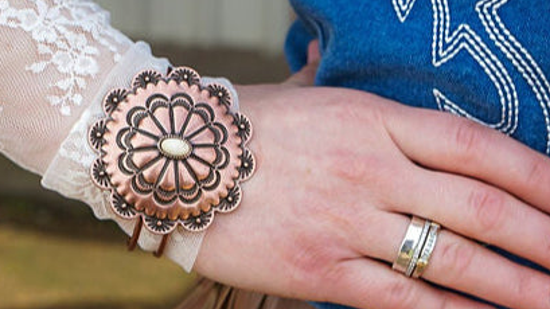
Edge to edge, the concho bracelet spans 6.2 centimeters.
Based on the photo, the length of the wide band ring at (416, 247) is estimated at 2.0 centimeters.
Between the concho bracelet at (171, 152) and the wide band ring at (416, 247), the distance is 8.9 centimeters.
